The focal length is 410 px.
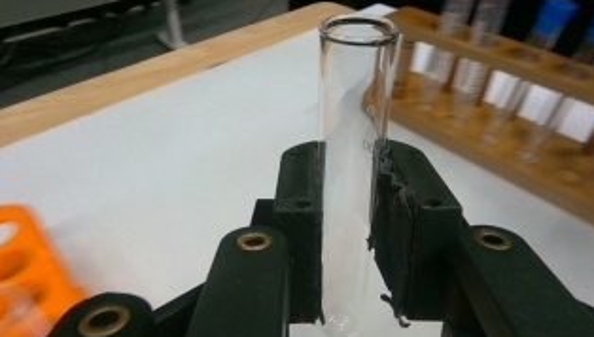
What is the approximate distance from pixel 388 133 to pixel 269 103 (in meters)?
0.110

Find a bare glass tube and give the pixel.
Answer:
(354,154)

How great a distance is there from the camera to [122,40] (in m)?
1.868

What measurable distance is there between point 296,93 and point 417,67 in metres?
0.138

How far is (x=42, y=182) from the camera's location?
294 millimetres

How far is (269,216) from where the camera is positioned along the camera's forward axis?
0.286 ft

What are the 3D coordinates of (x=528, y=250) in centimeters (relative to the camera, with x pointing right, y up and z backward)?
(3.9, -1.4, -6.7)

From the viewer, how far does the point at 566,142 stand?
31.0 centimetres

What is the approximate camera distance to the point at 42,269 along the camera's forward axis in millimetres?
186

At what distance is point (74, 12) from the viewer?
1.923 m

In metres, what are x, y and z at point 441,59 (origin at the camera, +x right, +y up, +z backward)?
(0.110, 0.082, -0.306)

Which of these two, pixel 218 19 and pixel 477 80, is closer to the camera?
pixel 477 80

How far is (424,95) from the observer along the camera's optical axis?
1.098 ft

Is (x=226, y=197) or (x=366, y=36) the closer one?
(x=366, y=36)

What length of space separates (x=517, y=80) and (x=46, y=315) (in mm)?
326

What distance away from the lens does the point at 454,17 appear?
287 mm

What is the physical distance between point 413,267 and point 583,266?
23.0 centimetres

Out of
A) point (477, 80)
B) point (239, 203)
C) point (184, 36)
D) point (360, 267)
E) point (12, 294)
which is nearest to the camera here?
point (360, 267)
